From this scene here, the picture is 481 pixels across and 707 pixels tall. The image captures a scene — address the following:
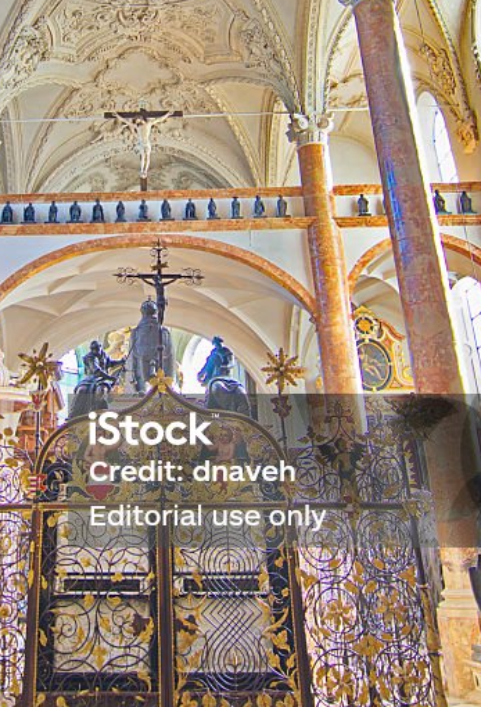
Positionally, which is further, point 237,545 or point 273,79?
point 273,79

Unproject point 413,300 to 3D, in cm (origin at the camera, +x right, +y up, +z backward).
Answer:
(187, 62, -878)

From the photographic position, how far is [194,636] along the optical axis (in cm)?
412

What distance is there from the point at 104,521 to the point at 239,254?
33.0 ft

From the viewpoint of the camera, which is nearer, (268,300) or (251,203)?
(251,203)

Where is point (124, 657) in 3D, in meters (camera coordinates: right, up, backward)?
(-0.63, -1.57, -4.33)

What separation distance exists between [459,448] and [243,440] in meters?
4.69

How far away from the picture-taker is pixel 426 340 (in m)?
8.57

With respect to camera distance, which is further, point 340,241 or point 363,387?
point 363,387

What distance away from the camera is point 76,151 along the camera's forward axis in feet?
63.1

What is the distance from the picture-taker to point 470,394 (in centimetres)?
1513

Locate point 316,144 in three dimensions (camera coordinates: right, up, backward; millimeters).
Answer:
(1461, 4013, -14742)

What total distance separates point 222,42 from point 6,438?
1343cm

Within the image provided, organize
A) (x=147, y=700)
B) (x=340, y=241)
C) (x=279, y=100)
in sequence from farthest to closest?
(x=279, y=100), (x=340, y=241), (x=147, y=700)

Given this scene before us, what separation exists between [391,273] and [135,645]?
12.9m

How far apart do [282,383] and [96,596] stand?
146 inches

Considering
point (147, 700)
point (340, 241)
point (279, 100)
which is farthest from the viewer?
point (279, 100)

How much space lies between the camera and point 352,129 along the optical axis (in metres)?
19.0

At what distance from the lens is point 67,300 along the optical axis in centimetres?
1889

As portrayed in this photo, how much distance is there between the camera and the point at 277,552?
14.3 feet

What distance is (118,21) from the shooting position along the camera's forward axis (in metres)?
15.4

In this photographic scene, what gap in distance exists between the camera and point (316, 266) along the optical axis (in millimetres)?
14114

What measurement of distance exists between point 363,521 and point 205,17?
1355cm
